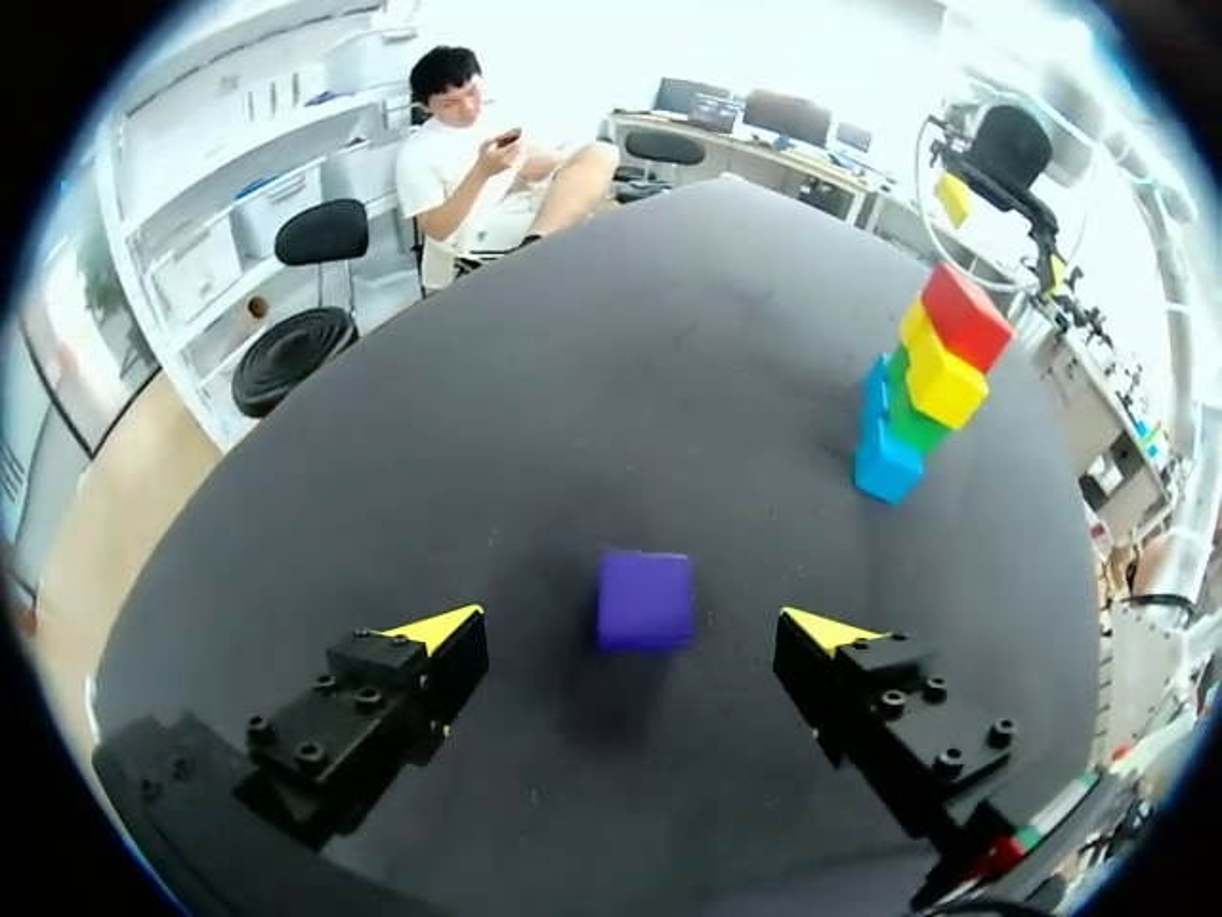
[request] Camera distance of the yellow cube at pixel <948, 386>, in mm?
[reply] 140 mm
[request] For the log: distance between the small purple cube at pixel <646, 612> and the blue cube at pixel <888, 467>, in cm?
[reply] 15.2 cm
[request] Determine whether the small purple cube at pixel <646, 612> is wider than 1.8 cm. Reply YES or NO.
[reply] YES
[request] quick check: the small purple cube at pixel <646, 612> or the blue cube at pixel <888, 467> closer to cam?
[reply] the small purple cube
